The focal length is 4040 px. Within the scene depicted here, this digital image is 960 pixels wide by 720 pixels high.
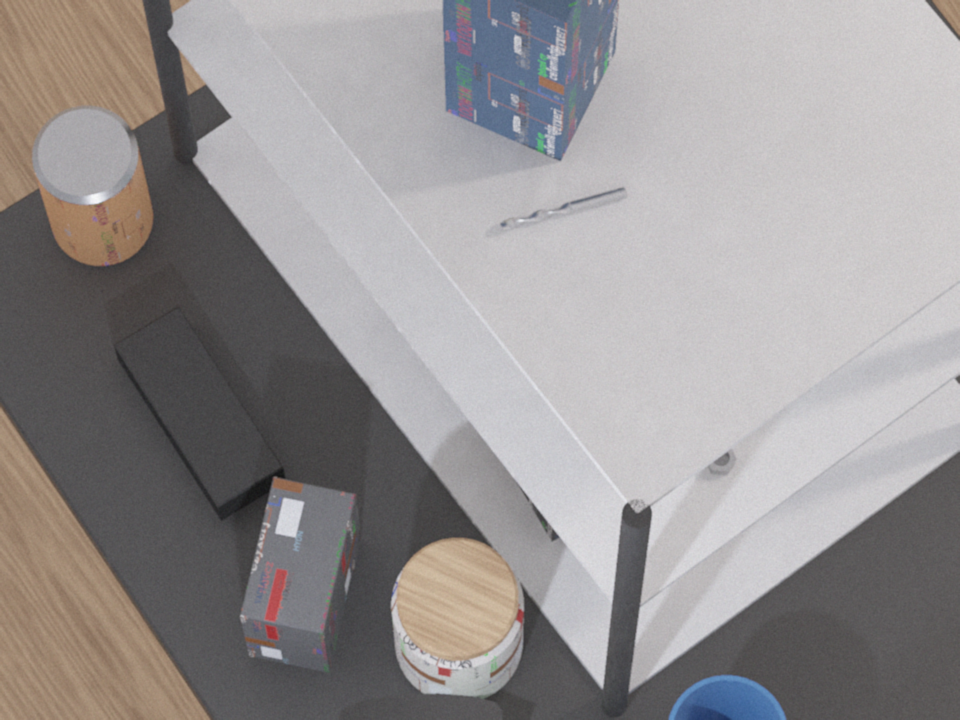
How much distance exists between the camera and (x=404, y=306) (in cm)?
237.4

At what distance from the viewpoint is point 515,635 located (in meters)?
2.439

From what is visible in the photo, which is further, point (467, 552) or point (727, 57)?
point (467, 552)

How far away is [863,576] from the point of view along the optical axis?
2.548 m

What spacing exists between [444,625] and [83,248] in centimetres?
36.4

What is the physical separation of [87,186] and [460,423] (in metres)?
0.283

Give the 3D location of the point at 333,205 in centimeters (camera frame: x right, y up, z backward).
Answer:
(-8.7, 9.2, -239.4)

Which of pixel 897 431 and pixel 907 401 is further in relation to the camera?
pixel 897 431

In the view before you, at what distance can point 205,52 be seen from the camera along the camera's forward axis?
242.5cm

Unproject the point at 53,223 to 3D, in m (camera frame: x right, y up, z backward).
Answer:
(-0.272, 0.087, -2.572)

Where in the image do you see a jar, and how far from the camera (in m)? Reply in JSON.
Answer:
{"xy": [458, 619], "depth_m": 2.421}

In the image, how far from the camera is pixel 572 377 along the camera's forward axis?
84.14 inches

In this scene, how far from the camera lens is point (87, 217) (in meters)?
2.525

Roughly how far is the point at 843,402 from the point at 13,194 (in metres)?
1.416

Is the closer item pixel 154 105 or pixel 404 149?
pixel 404 149

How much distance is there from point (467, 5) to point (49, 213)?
597 mm

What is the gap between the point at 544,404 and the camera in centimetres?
235.5

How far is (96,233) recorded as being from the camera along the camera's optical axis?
8.374 feet
